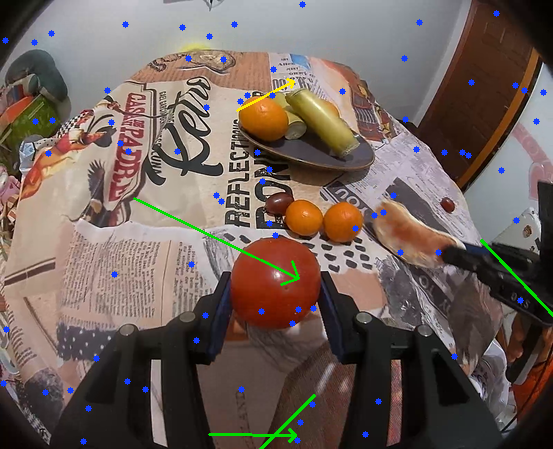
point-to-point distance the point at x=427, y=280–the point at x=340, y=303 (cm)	17.4
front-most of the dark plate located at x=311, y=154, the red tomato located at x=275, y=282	red tomato
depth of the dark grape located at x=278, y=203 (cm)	19.2
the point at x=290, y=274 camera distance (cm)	9.1
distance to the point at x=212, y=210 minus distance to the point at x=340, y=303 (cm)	10.9
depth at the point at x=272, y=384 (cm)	10.5
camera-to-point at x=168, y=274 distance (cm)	14.0
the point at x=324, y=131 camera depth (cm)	24.5
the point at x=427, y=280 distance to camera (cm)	18.4
